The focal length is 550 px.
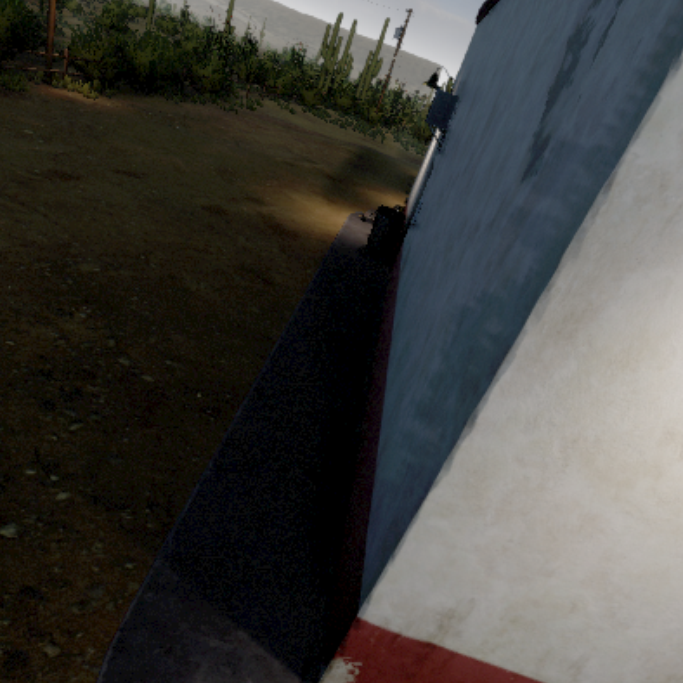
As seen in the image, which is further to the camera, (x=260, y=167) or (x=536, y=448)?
(x=260, y=167)

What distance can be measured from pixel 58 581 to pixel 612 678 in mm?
3432

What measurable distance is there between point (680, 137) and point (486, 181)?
255 cm

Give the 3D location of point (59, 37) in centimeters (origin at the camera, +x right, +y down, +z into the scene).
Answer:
(-1670, -1773, 3466)

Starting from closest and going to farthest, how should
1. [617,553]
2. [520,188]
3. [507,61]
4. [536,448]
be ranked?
[536,448]
[617,553]
[520,188]
[507,61]

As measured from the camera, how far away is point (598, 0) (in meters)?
3.15

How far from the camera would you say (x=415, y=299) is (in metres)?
5.90

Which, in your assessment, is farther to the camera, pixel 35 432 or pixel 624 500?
pixel 35 432

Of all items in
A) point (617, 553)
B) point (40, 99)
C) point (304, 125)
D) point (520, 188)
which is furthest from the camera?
point (304, 125)

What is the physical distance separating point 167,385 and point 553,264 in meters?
4.50

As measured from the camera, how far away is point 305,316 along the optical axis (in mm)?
8374

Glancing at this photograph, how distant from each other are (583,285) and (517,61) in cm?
383

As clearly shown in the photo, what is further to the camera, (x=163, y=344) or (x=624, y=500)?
(x=163, y=344)

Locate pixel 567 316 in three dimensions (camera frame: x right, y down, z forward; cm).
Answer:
(87, -9, 219)

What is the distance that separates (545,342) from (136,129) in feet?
51.4

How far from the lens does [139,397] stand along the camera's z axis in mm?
5404

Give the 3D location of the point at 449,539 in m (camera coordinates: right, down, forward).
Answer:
(0.54, 1.01, 2.71)

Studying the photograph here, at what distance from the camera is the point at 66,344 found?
5.74 metres

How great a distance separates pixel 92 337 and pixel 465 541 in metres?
4.83

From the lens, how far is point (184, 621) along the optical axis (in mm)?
3448

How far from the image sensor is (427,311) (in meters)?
4.80

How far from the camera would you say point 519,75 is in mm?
4814

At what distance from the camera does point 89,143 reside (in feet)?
41.8
